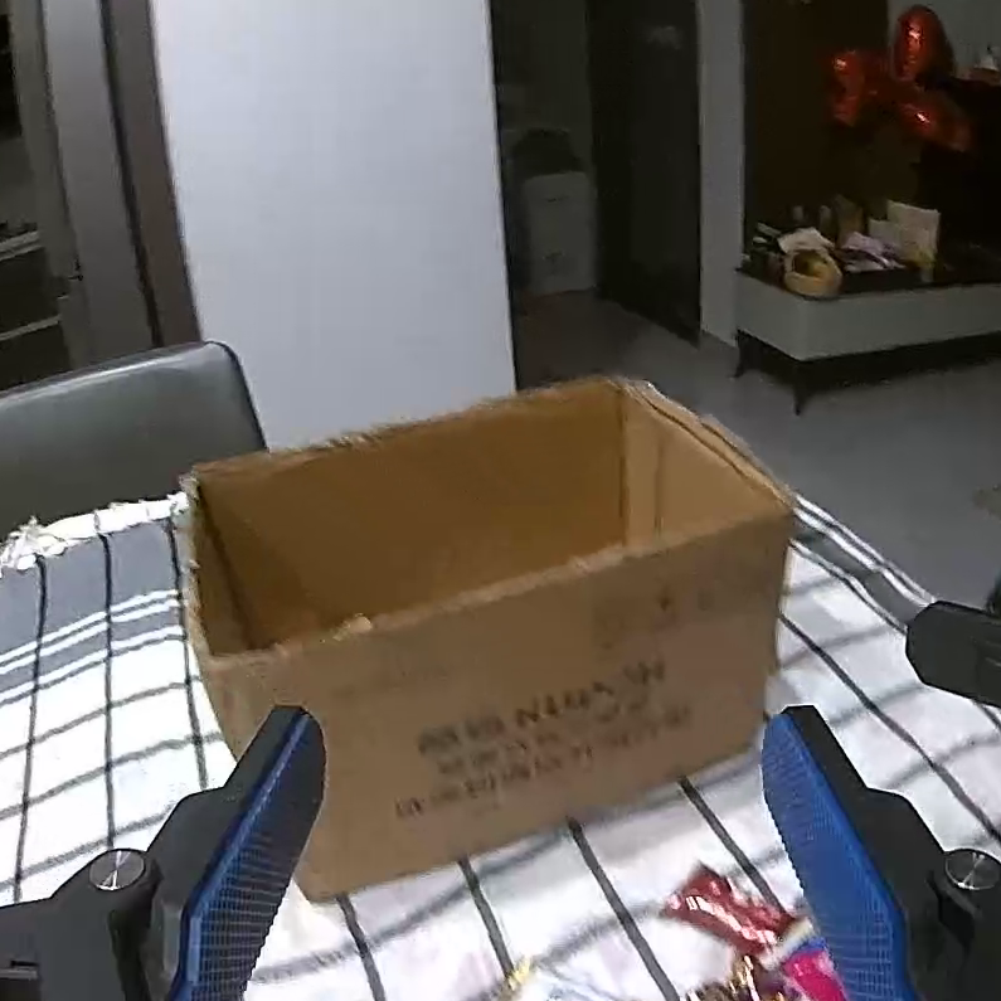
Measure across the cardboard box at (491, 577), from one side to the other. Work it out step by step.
Physical size ~ 19.8 cm
Edge pixels: (455, 414), (547, 825)
Apparent size = sqrt((547 - 455)**2 + (825 - 414)**2) = 421 px
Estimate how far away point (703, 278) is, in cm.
277.3
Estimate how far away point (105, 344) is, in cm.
139.8
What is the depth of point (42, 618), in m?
0.491
